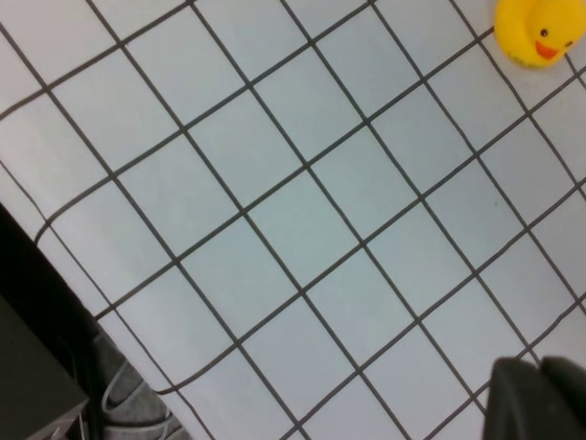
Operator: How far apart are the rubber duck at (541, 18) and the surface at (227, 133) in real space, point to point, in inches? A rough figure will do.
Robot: 6 in
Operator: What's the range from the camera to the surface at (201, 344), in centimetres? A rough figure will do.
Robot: 28 cm
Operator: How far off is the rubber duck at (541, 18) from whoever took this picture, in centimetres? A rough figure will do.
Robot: 31 cm
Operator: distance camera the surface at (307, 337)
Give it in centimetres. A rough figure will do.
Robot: 30 cm
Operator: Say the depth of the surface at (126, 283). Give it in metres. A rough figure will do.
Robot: 0.28 m
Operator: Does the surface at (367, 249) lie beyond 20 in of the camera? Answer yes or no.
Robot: No
